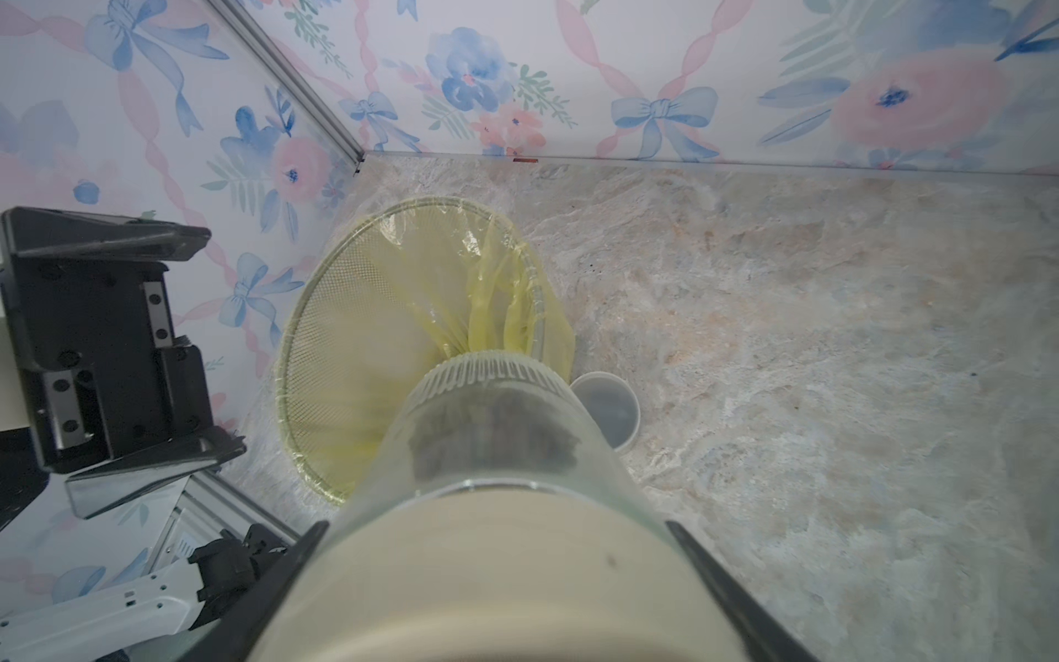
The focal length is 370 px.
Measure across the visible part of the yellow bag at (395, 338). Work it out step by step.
Real span ~ 26.9 cm
Edges: (276, 402), (539, 262)
Span in pixels = sqrt((539 - 276)**2 + (402 - 262)**2) = 298 px
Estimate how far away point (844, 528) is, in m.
0.39
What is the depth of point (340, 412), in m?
0.38
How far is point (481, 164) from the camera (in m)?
0.74
